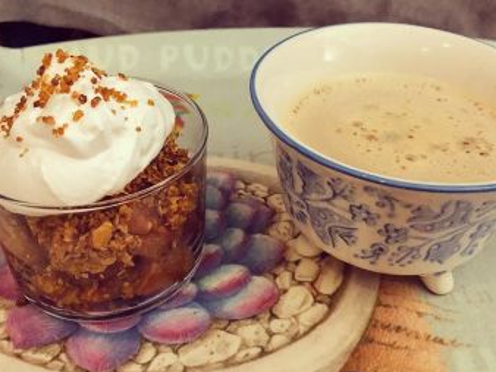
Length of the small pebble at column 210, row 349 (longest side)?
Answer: 2 centimeters
